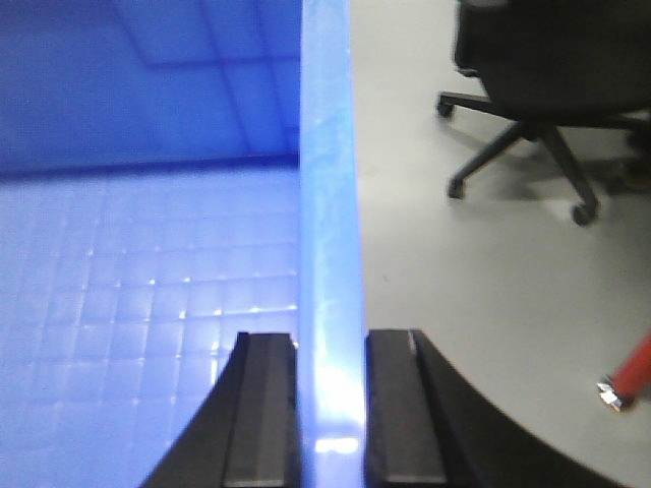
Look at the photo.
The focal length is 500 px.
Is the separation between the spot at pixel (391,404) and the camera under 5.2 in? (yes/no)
Yes
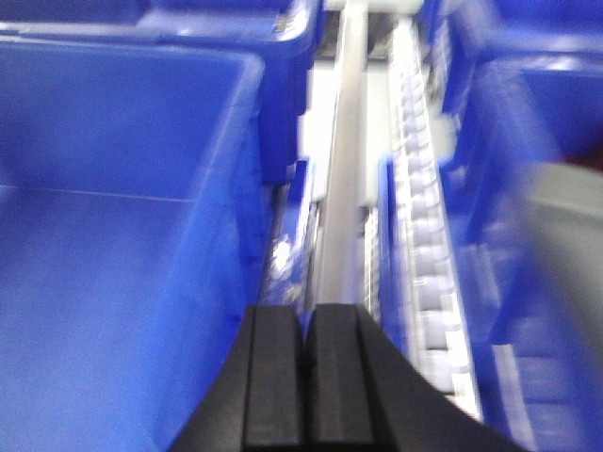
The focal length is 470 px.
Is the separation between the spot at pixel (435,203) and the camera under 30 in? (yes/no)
Yes
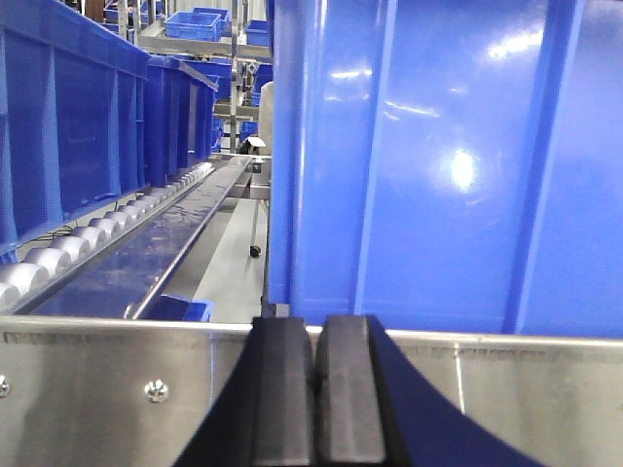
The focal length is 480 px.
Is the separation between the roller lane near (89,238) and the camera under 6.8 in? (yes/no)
No
